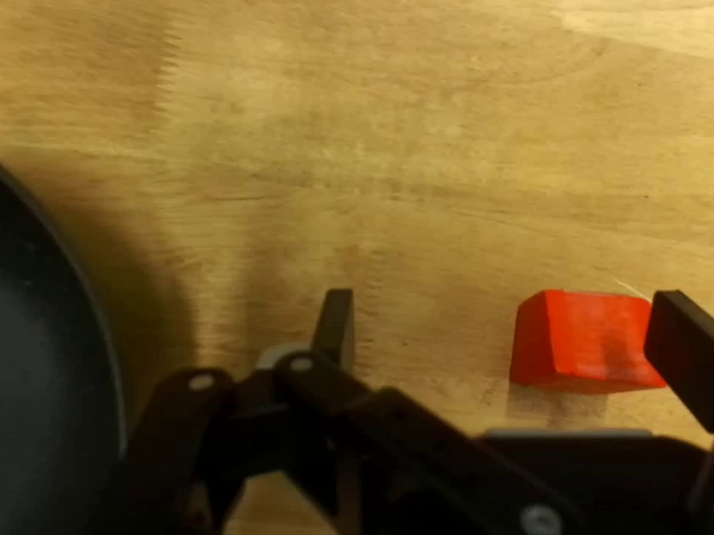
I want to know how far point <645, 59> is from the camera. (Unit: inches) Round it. It's 8 inches away.
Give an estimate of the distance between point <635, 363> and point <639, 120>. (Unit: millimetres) I'd say 102 millimetres.
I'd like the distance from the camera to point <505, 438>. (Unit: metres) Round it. About 0.09 metres from the camera.
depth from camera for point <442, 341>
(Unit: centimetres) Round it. Somewhere near 20 centimetres.
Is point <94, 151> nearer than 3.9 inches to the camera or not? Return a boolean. false
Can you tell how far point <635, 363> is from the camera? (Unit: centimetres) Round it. The camera is 17 centimetres from point <635, 363>.
